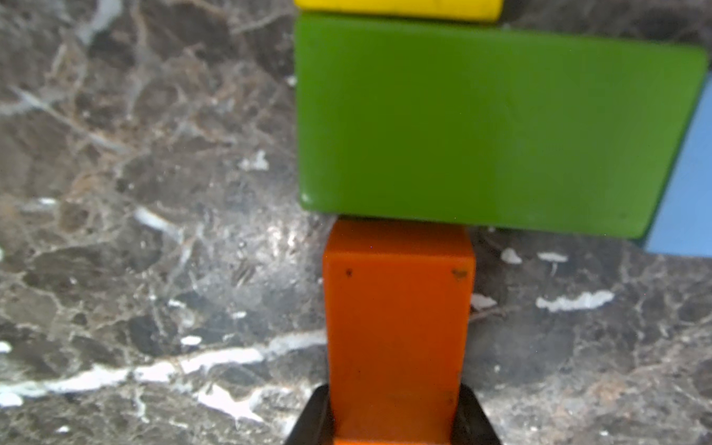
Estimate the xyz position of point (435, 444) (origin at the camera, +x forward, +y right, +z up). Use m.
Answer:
(0.087, 0.019, -0.049)

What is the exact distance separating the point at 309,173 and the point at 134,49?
0.042 meters

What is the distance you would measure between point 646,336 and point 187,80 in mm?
118

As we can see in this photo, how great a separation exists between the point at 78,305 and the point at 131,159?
4.5cm

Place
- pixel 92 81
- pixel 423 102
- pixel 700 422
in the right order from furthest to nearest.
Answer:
pixel 700 422
pixel 92 81
pixel 423 102

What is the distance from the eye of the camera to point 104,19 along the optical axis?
0.220 ft

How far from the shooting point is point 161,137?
76 millimetres

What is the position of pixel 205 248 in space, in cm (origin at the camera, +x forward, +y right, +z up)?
(8.8, -3.5, -0.5)

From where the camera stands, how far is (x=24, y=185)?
0.086 metres

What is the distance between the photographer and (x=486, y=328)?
0.089 meters

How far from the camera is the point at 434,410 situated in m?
0.081

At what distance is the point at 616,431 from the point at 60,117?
0.513 ft

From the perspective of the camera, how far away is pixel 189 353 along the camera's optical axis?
0.104 meters

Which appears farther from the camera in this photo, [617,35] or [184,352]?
[184,352]

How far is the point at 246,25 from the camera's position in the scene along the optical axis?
64 mm

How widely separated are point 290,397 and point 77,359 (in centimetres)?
6.0

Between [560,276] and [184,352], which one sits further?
[184,352]

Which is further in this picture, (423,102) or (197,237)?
(197,237)

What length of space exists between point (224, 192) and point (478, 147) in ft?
0.180

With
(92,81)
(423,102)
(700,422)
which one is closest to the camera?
(423,102)

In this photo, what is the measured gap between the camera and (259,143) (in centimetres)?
7.4

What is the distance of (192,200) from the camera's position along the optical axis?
0.082m

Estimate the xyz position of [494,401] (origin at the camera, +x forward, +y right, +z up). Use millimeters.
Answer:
(100, 39, -46)
